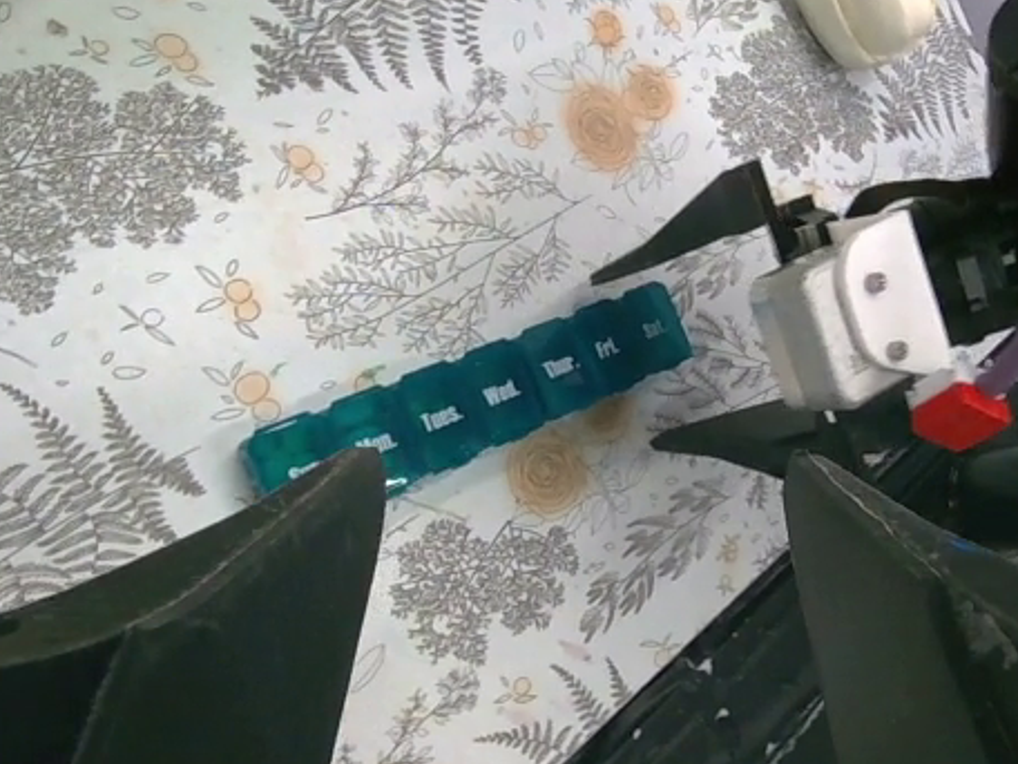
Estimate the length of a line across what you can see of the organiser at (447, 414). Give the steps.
Real size ≈ 3.7 cm
Opposite edges: (451, 361), (484, 449)
Size in pixels = √((484 − 451)² + (449 − 361)²) = 94 px
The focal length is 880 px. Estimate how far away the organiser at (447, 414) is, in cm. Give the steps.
Depth = focal length × real size ÷ size in pixels = 880 × 3.7 ÷ 94 = 34.6 cm
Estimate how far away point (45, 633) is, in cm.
7.2
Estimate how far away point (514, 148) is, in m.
0.40
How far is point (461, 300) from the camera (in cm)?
37.5
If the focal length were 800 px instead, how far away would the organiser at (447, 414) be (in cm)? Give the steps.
Depth = focal length × real size ÷ size in pixels = 800 × 3.7 ÷ 94 = 31.5 cm
